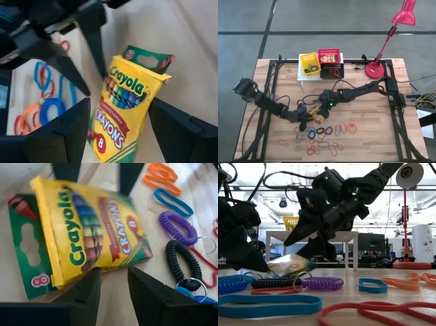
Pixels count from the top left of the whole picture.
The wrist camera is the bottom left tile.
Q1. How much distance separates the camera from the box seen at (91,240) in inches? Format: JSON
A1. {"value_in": 4.1}

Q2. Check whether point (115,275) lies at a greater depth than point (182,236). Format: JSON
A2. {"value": false}

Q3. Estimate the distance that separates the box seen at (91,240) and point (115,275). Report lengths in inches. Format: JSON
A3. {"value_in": 1.7}

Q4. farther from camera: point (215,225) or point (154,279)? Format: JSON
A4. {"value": "point (215,225)"}

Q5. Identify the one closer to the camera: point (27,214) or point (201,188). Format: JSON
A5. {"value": "point (27,214)"}

